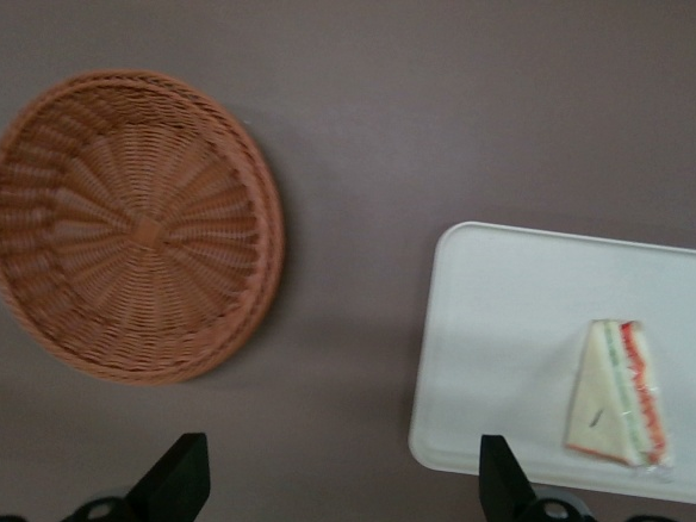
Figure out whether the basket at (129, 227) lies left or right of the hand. Left.
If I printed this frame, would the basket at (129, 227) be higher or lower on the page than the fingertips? Higher.
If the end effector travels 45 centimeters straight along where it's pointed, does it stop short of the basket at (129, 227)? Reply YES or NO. NO.
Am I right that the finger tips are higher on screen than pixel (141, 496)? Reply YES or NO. YES.
